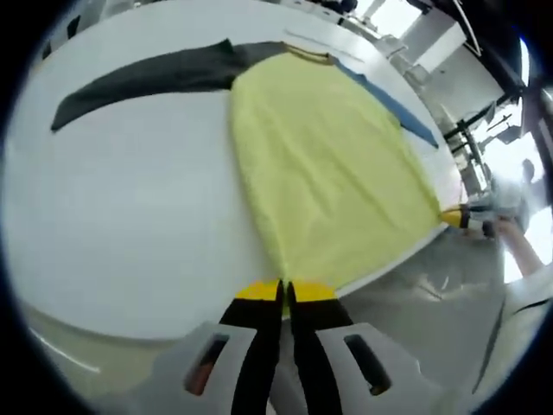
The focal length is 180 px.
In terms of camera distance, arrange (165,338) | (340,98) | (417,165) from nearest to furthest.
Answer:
1. (165,338)
2. (340,98)
3. (417,165)

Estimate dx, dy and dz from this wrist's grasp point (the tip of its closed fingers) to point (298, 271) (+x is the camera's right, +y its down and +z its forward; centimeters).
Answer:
(1.4, 0.5, 1.4)

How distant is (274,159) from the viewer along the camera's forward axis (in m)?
0.170

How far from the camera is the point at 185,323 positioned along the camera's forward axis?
0.339 feet

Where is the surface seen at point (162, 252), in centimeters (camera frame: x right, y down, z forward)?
(-9.5, 3.9, 11.6)

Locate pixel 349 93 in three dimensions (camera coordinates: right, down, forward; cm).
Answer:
(12.3, -20.3, 28.3)

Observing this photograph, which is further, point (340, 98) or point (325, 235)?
point (340, 98)

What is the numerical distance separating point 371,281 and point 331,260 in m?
0.069

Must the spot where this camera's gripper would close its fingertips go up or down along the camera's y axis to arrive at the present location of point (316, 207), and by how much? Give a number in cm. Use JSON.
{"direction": "up", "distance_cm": 4.6}

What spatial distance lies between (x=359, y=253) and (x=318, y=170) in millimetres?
95

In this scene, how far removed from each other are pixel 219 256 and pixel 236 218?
3.4 cm

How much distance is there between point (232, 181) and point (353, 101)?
263mm

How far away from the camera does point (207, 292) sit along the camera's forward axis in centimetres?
11.9

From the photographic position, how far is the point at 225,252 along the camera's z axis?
135 mm

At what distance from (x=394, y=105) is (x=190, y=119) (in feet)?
1.589

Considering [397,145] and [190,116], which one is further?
[397,145]

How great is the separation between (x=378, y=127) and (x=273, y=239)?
273 millimetres

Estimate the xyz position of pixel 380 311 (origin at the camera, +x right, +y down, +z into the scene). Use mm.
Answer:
(115, 130, 167)

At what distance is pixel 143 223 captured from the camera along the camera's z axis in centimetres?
11.6

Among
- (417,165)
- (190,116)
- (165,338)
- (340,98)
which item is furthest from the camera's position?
(417,165)

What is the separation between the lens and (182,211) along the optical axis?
0.133 meters

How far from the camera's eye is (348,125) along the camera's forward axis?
0.787ft

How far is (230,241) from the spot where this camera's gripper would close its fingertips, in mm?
47

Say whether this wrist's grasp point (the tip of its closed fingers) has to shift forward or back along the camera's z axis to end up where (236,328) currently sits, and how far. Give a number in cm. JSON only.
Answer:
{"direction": "back", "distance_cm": 6.3}

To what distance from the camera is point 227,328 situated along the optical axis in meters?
0.061

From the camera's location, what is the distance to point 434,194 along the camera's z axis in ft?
0.910

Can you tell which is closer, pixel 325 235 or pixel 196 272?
pixel 196 272
